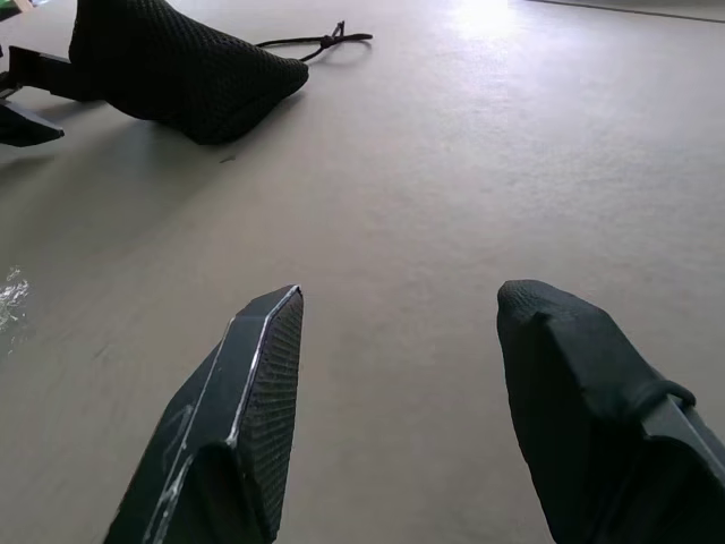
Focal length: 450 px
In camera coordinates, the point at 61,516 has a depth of 129mm.
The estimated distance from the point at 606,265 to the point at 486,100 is 113mm.
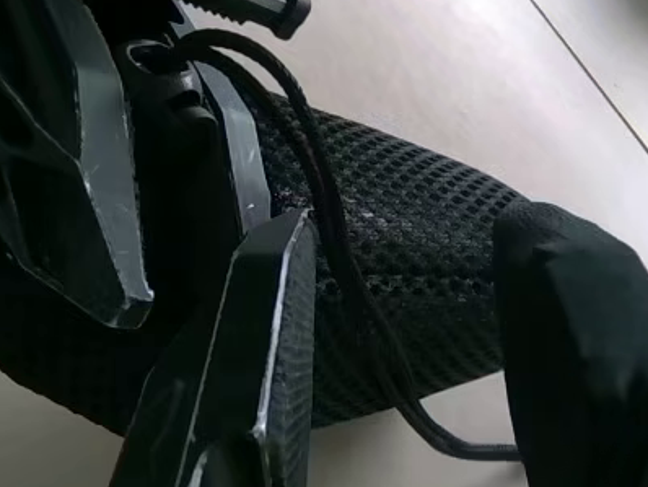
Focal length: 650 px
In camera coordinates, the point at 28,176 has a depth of 89mm.
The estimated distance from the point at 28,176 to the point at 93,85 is 15mm.
